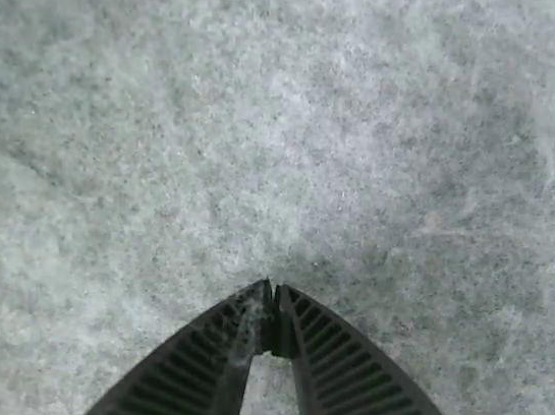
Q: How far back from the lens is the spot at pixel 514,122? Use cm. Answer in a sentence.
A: The depth of the spot at pixel 514,122 is 15.8 centimeters.
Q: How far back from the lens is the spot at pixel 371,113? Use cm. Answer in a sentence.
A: The depth of the spot at pixel 371,113 is 15.5 centimeters.
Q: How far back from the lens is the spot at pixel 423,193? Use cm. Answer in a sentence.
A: The depth of the spot at pixel 423,193 is 15.4 centimeters.
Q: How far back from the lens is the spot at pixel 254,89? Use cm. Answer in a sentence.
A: The depth of the spot at pixel 254,89 is 15.2 centimeters.
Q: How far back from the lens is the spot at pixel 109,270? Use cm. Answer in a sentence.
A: The depth of the spot at pixel 109,270 is 14.2 centimeters.
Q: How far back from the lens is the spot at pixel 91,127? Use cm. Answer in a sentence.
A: The depth of the spot at pixel 91,127 is 14.6 centimeters.
